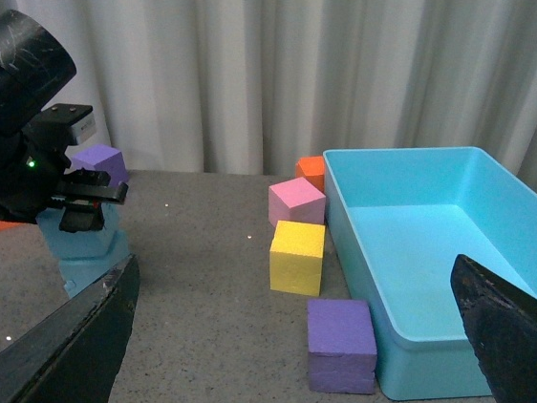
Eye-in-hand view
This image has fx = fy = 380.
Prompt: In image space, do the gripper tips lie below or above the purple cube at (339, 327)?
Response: above

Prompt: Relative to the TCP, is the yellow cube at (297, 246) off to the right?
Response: yes

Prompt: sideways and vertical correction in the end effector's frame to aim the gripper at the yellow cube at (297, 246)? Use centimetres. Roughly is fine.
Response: right 4 cm / down 22 cm

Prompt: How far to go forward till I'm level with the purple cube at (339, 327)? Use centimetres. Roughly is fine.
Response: about 16 cm

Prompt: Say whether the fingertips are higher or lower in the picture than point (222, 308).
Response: higher

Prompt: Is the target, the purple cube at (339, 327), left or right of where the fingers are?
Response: right

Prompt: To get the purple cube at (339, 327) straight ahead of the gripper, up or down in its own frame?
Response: down

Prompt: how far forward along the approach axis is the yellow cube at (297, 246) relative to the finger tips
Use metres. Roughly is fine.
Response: about 0.26 m

